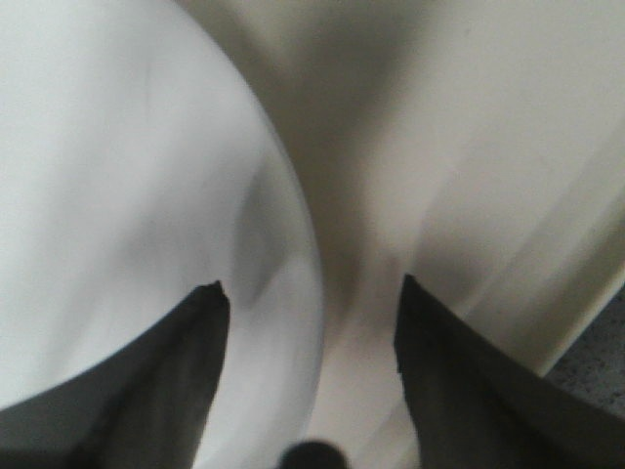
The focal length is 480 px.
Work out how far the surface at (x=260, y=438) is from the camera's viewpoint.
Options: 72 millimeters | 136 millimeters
136 millimeters

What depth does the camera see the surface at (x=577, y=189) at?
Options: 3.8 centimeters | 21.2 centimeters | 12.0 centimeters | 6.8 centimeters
12.0 centimeters

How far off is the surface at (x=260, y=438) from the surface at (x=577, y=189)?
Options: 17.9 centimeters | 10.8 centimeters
10.8 centimeters

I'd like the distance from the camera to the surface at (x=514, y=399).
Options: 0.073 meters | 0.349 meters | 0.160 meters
0.073 meters

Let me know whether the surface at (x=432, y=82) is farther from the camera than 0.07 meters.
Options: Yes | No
Yes

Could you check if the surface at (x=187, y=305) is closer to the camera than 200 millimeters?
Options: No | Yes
Yes

